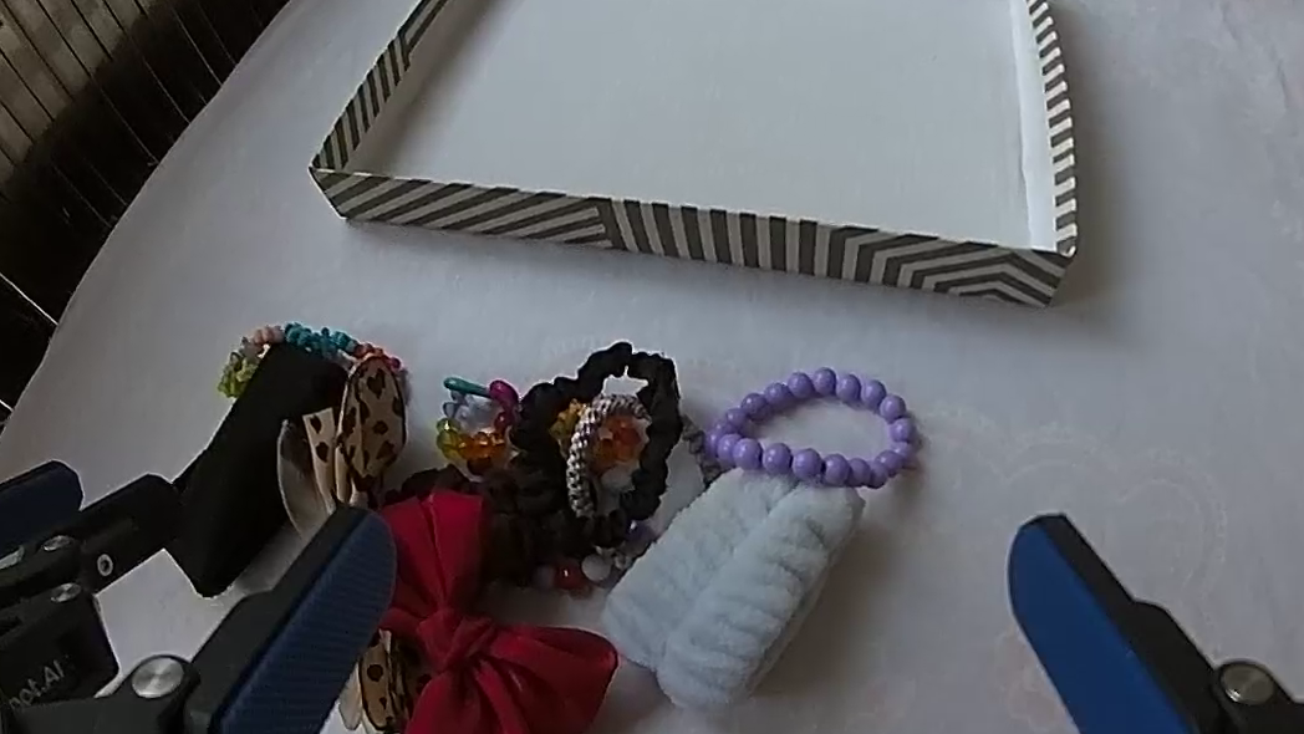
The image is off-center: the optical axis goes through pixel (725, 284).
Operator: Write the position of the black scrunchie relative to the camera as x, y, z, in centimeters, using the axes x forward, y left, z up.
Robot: (23.8, 5.4, -7.4)
